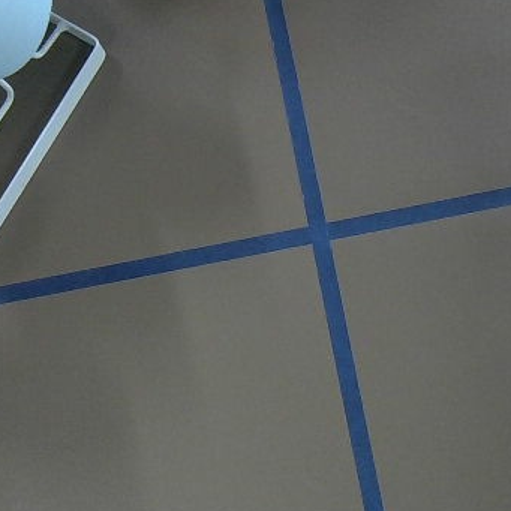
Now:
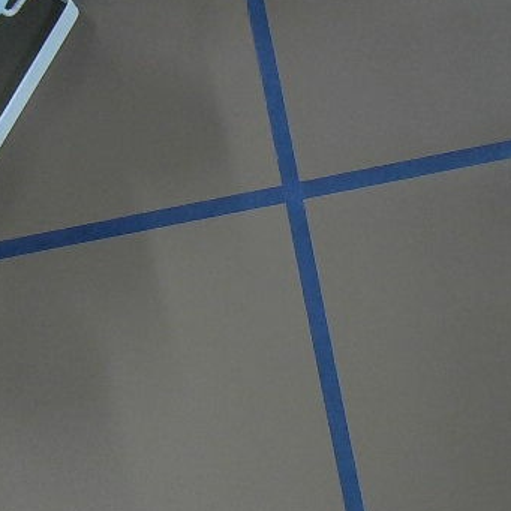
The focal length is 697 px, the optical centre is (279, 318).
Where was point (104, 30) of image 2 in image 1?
[130, 73]
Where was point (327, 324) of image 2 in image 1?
[354, 367]
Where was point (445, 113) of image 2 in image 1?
[473, 154]
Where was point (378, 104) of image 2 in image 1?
[404, 145]
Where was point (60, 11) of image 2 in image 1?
[87, 53]
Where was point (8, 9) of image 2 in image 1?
[37, 52]
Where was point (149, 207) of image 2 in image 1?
[173, 248]
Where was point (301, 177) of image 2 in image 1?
[328, 218]
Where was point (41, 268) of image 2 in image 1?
[63, 309]
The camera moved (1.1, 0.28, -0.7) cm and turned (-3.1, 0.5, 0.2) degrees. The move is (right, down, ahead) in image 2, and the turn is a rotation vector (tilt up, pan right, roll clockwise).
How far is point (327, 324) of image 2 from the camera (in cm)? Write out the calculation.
Same point in image 1: (354, 367)
Lens distortion: small
Corrected for the turn = (354, 367) rotated by (3.1, -0.5, -0.2) degrees = (348, 329)
Parallax in x = 348 - 327 = 21 px
Pixels from centre = 348 - 279 = 69 px
Depth = (focal length × move right - pixels from centre × move ahead) / parallax = (697 × 1.1 - 69 × (-0.7)) / 21 = (766.7 - (-48.3)) / 21 = 815 / 21 = 38.8 cm
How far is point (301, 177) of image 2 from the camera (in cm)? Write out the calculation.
Same point in image 1: (328, 218)
Lens distortion: small
Corrected for the turn = (328, 218) rotated by (3.1, -0.5, -0.2) degrees = (322, 179)
Parallax in x = 322 - 301 = 21 px
Pixels from centre = 322 - 279 = 43 px
Depth = (focal length × move right - pixels from centre × move ahead) / parallax = (697 × 1.1 - 43 × (-0.7)) / 21 = (766.7 - (-30.1)) / 21 = 796.8 / 21 = 37.9 cm
